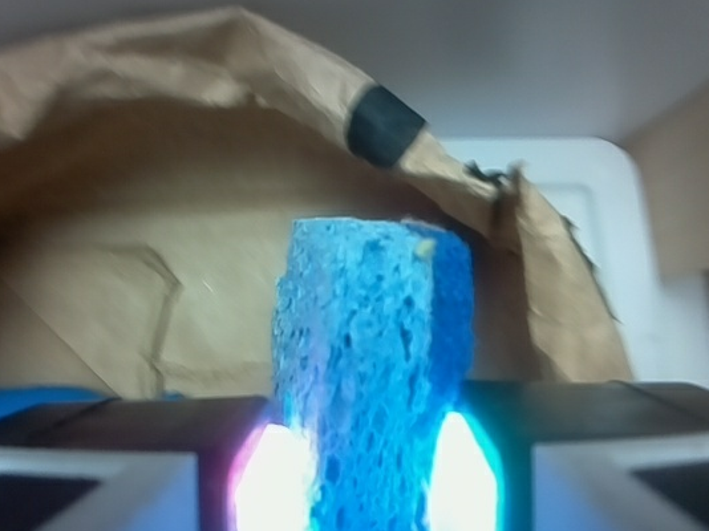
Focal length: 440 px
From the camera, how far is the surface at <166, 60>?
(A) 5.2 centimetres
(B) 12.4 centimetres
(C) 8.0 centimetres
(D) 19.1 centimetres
B
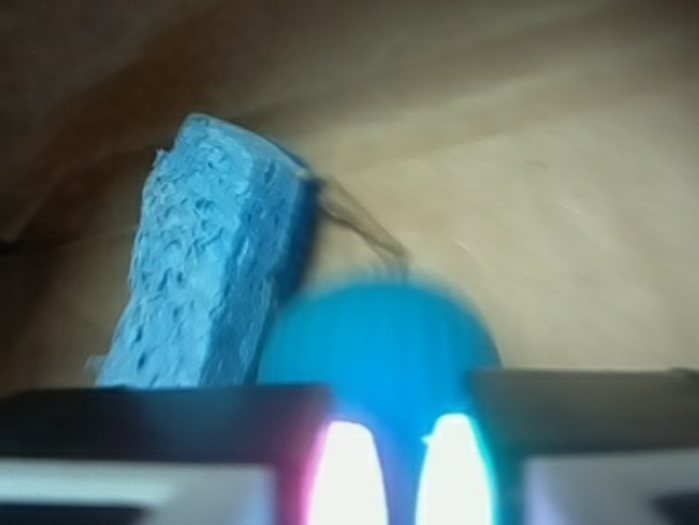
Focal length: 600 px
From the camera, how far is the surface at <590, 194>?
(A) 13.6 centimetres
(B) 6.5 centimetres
A
